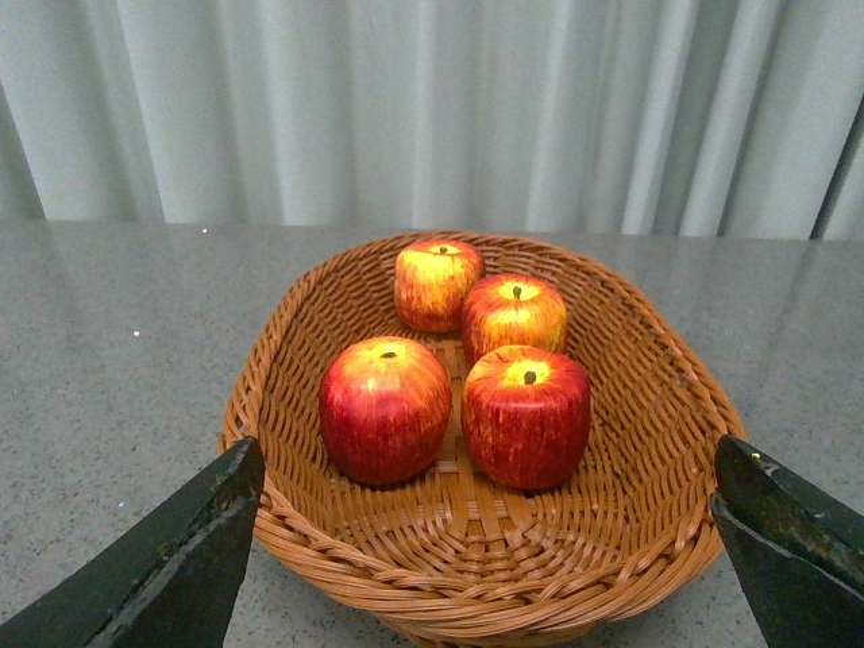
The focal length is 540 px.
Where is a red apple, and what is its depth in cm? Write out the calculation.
Location: (436, 270)
Edges: (439, 239), (439, 332)
Size in pixels = 332 - 239 = 93 px
Real size ≈ 7.1 cm
Depth = focal length · real size / size in pixels = 540 · 7.1 / 93 = 41.2 cm
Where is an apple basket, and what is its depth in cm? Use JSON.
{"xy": [461, 559], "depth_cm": 23.8}
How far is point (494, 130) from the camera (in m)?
0.650
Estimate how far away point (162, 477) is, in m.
0.300
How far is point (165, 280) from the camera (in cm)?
52.8
